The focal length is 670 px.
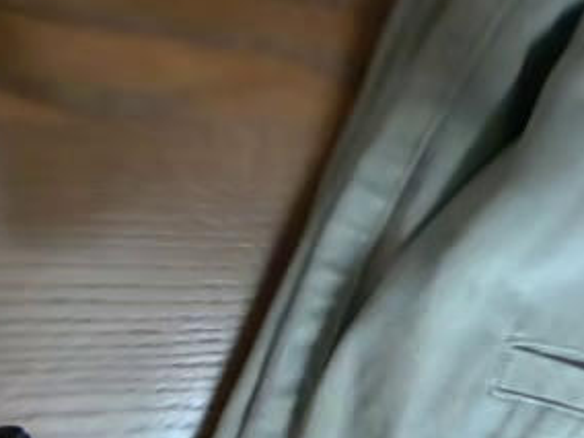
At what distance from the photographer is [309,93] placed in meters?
0.17

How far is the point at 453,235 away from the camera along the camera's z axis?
179mm

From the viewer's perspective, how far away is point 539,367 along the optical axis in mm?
194

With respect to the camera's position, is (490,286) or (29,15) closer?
(29,15)

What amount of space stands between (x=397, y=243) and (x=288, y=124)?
44 millimetres

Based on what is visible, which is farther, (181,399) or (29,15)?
(181,399)

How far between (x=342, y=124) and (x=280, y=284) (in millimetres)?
46

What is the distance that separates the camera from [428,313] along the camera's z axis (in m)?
0.18

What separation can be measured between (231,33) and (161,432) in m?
0.11

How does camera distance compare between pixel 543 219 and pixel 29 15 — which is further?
pixel 543 219

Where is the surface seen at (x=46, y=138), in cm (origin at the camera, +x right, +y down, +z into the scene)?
(-5.8, -1.9, 16.7)

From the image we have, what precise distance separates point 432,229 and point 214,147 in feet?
0.20

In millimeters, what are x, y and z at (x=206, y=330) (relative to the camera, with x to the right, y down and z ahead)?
(-22, 30, 181)

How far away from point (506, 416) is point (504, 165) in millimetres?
76

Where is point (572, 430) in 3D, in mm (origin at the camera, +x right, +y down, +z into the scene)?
(88, 66, 200)

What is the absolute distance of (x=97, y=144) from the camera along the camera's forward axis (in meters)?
0.17

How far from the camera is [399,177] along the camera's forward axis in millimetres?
181

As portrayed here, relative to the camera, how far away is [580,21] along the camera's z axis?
0.18 meters

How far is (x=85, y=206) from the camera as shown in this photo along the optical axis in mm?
171

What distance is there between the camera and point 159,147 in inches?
6.73
